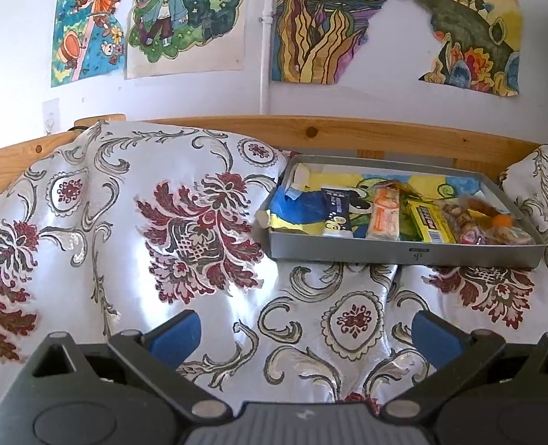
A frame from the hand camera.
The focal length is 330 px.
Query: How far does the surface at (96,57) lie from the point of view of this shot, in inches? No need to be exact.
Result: 24 inches
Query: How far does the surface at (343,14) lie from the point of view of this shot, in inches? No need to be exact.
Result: 21 inches
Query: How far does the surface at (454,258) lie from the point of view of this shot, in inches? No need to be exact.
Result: 13 inches
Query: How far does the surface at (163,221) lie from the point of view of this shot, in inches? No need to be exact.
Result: 14 inches
